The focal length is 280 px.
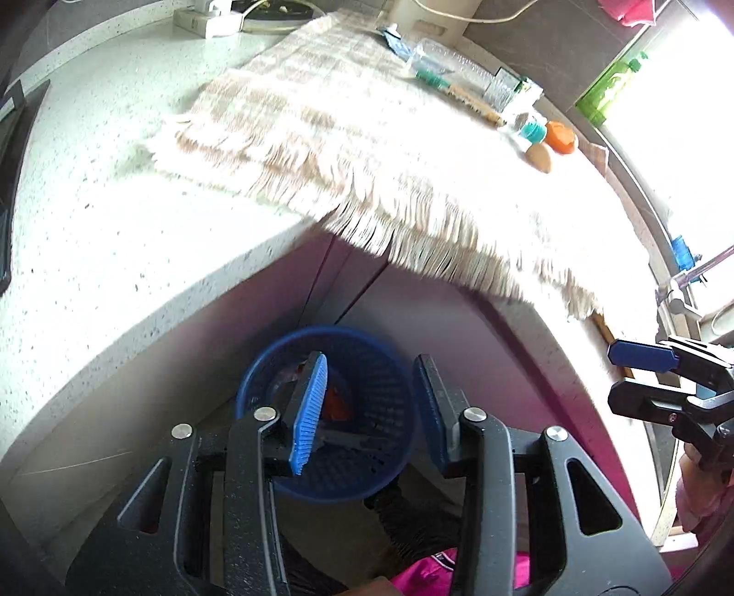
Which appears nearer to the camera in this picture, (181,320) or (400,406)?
(181,320)

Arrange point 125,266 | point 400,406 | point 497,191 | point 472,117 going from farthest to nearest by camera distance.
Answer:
point 400,406 > point 472,117 > point 497,191 > point 125,266

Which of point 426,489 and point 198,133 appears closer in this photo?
point 198,133

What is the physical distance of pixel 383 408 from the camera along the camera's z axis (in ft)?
1.46

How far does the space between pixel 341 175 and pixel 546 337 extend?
0.586 ft

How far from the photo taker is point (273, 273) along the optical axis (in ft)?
0.71

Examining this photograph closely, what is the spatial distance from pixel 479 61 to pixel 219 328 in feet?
2.53

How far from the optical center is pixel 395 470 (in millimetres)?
342

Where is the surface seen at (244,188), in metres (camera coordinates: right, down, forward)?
(-0.063, -0.053, 0.129)

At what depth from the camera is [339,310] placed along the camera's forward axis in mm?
465

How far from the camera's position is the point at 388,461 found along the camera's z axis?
0.37 meters

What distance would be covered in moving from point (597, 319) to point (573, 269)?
0.191ft

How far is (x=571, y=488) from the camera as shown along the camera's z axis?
0.138 feet

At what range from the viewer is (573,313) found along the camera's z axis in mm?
186

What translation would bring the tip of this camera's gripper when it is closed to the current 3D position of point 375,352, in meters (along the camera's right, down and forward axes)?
(0.011, 0.049, 0.249)

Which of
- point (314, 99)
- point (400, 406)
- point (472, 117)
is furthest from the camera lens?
point (400, 406)

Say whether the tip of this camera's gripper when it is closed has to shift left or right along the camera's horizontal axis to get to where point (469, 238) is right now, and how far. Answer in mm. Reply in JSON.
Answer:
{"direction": "right", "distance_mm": 67}

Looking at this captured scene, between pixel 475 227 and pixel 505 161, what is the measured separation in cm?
11.5

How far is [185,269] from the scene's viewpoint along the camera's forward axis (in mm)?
106

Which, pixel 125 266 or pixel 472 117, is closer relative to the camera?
pixel 125 266

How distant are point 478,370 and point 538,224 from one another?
0.18 metres

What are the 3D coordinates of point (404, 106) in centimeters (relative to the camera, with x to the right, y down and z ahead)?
(3.2, -16.0, 20.7)

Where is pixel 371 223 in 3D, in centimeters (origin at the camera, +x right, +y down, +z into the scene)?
(0.2, -3.9, 15.8)

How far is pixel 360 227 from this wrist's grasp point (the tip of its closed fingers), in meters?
0.07

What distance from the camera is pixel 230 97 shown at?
5.64 inches

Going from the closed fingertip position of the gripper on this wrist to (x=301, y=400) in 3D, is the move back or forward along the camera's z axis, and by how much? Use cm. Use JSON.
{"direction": "back", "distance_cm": 4.4}

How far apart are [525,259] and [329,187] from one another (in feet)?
0.47
